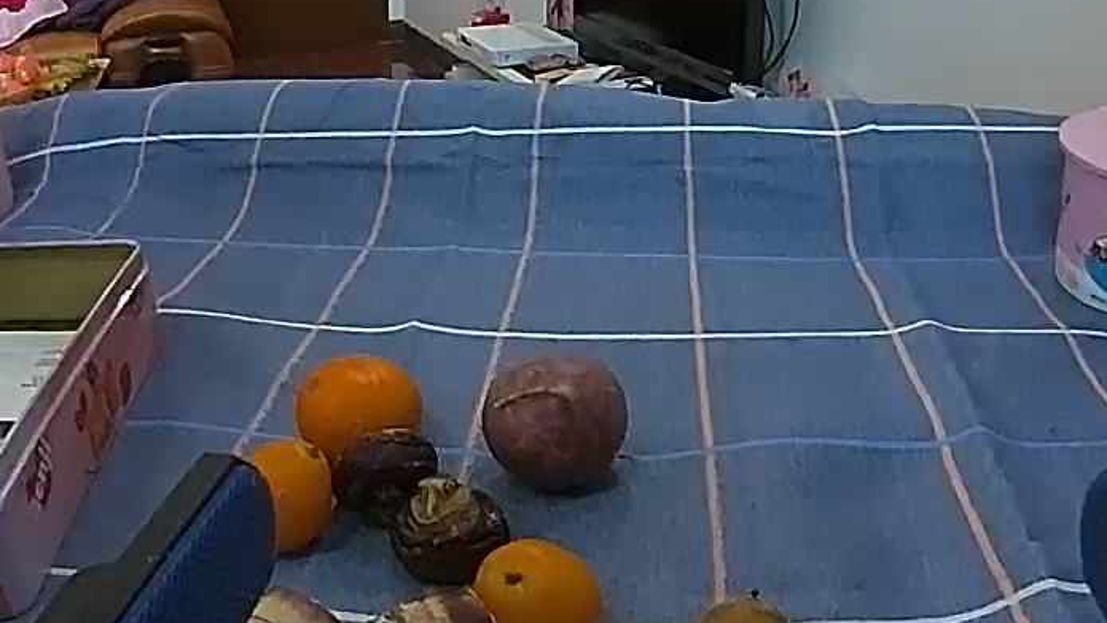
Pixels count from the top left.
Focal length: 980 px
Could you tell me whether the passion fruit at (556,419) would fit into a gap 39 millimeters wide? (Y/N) N.
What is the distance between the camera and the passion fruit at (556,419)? ~31.0 centimeters.
